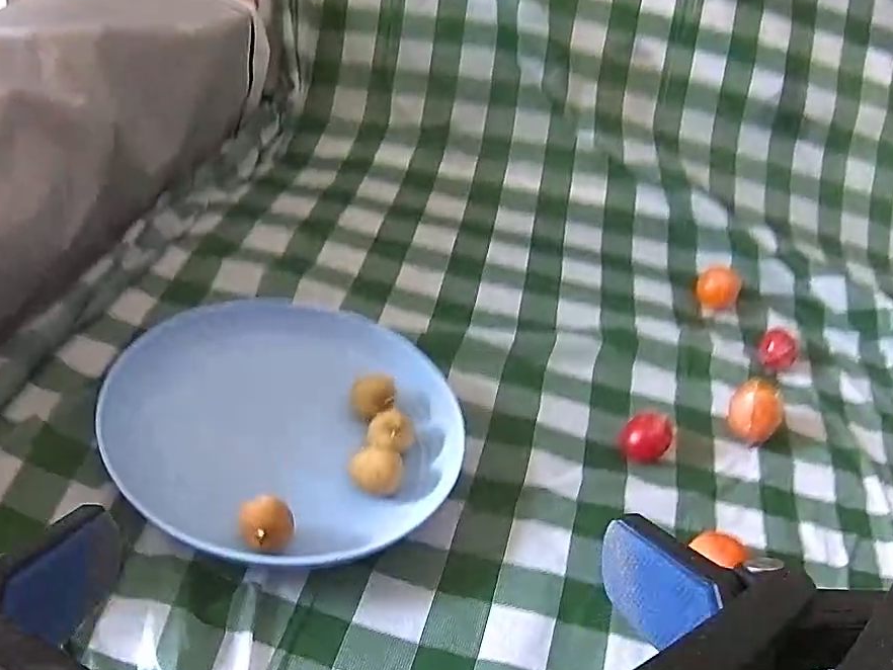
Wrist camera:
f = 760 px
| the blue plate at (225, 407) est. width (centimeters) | 19.8 |
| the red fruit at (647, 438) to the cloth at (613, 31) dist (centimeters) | 43.1 |
